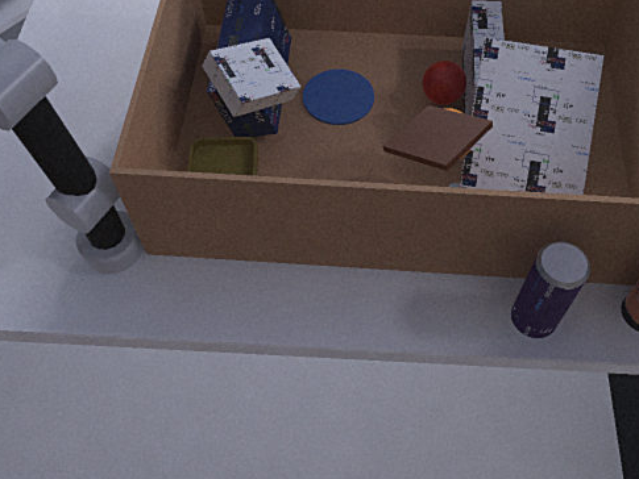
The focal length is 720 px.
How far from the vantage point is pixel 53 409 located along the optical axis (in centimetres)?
166.5

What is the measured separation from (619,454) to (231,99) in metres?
1.241

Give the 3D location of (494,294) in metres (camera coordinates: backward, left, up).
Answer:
(-0.845, -0.205, -0.064)

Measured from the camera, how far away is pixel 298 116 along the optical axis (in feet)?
3.226

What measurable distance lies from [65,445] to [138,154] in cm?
105.1

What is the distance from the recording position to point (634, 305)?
79.5 centimetres

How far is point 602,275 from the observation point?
0.832 m

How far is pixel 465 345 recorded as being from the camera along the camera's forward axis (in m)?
0.814

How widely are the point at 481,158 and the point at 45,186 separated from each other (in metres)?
0.553

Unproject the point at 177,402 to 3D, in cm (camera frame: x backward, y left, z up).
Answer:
(-166.7, 32.4, -37.0)

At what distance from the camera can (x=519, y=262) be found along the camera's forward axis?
822 millimetres

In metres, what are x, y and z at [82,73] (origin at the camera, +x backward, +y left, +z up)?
(-1.037, 0.340, 0.239)

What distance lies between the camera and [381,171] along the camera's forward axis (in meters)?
0.934

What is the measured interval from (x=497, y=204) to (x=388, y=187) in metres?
0.112

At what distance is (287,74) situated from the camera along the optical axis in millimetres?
867

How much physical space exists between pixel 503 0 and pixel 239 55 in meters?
0.395

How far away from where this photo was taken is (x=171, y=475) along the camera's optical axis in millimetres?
1585
